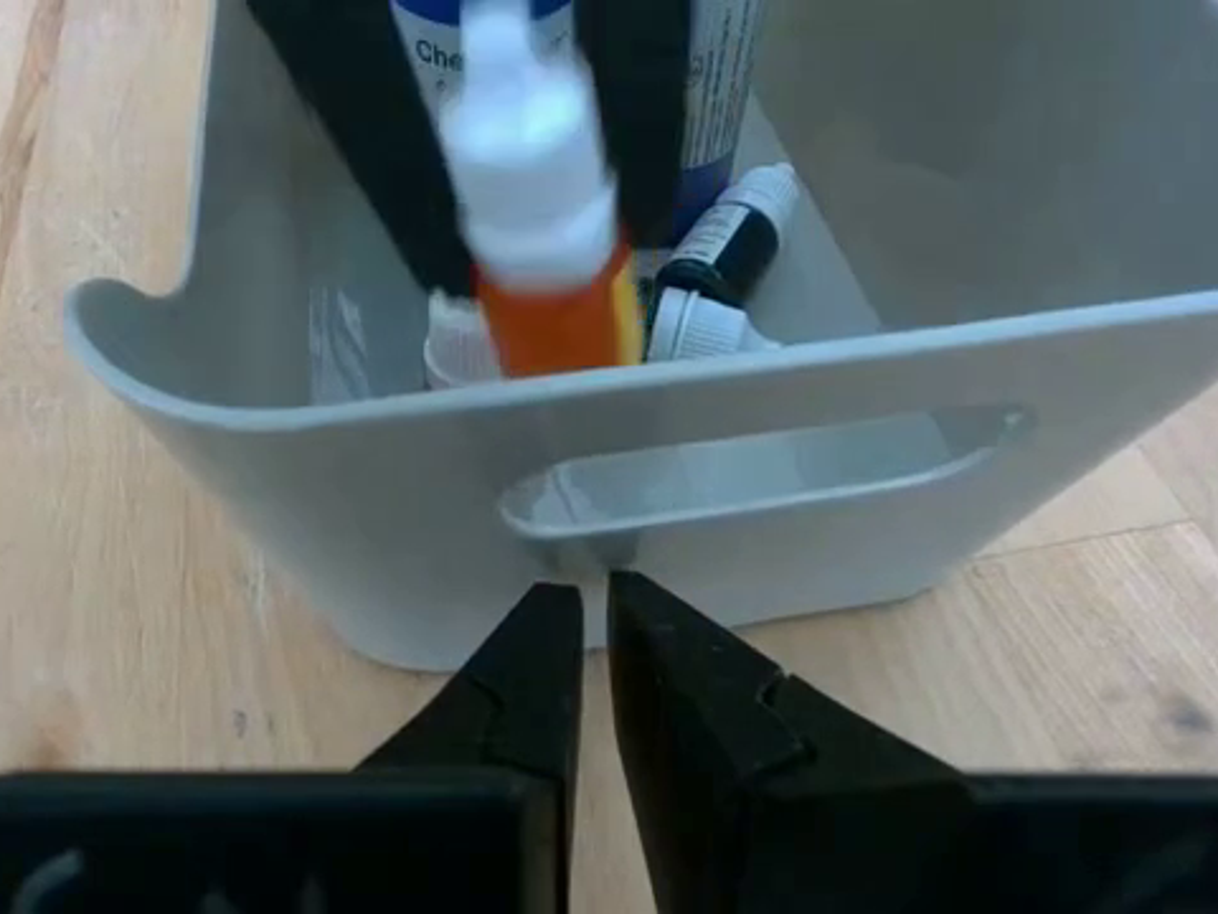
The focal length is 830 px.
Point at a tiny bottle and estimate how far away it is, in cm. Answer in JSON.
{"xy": [518, 125], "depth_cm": 7.5}
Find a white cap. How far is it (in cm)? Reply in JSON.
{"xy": [699, 328], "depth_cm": 15.7}
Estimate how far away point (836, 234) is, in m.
0.19
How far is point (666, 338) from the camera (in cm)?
15.8
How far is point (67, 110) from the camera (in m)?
0.23
